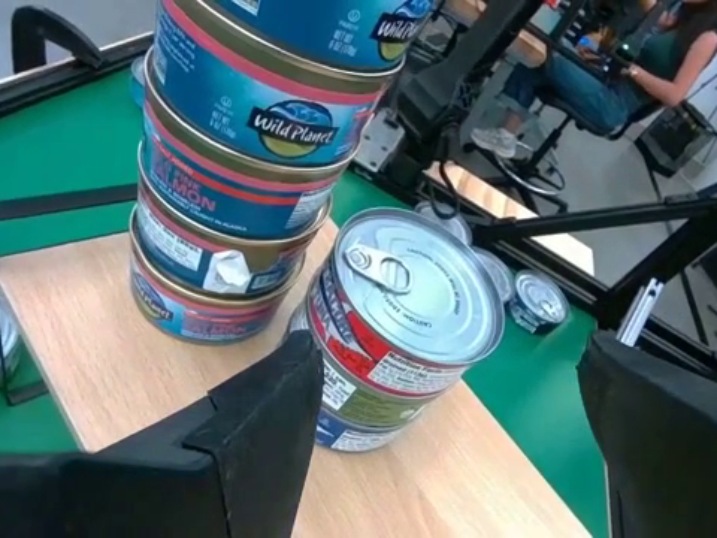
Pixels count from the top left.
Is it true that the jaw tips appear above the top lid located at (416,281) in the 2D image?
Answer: no
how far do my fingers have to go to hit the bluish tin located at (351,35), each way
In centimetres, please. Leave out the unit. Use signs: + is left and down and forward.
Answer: 2.6, -7.3, 6.0
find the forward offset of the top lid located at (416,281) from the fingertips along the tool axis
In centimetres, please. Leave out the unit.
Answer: 10.0
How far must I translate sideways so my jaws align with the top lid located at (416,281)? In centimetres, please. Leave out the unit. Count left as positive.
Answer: 0.6
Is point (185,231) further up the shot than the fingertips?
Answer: yes
